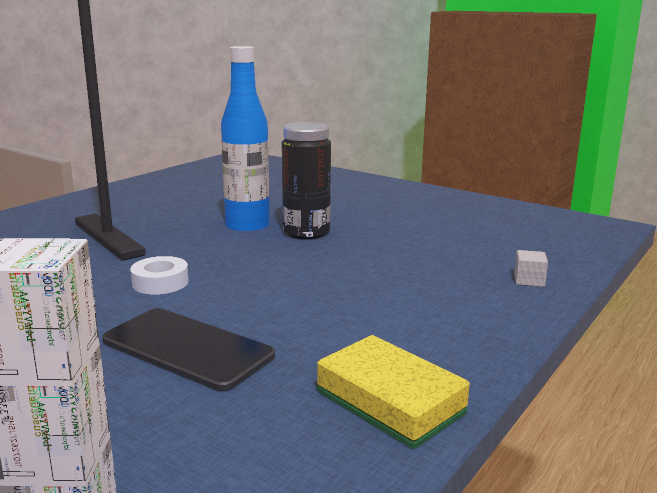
From the camera's point of view, how much farther is the spot at pixel column 139, row 130 than the jar at column 306, row 180?
Around 2.013 metres, I think.

Compute the norm of the vector from the phone at column 190, row 348 to the jar at column 306, row 180.
~0.310 metres

Which sits closer to the camera, the phone at column 190, row 348 or the bottle at column 245, row 148, in this frame?
The phone is closer to the camera.

